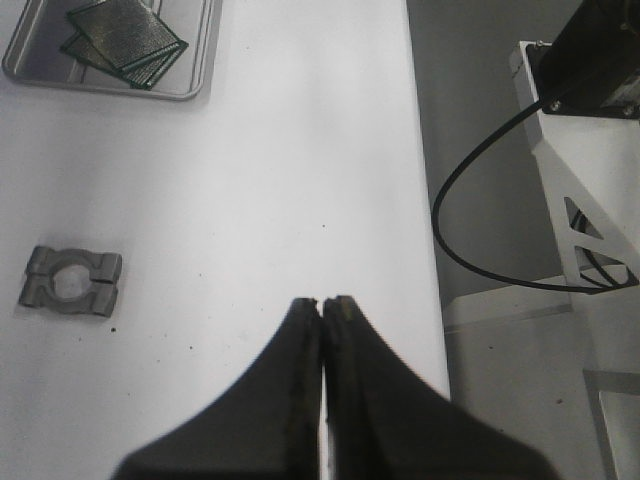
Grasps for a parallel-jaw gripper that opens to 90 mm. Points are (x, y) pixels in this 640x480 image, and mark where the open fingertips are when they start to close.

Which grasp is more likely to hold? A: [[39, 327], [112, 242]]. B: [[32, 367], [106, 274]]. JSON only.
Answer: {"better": "A", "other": "finger_hits_object"}

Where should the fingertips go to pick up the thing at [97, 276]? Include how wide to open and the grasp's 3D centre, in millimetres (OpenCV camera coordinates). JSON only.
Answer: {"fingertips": [[59, 333], [88, 239]], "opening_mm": 62, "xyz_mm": [-154, 42, 309]}

